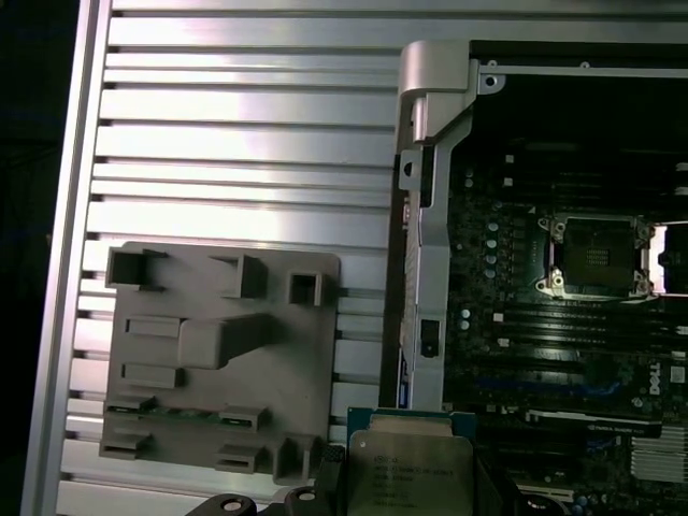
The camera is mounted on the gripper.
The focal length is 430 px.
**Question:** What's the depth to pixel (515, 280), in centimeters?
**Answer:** 36.1cm or so.

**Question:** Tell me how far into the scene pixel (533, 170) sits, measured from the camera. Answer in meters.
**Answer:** I'd estimate 0.366m.

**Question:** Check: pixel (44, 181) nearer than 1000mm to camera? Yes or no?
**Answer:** no

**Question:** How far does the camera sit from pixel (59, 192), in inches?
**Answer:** Roughly 16.7in.

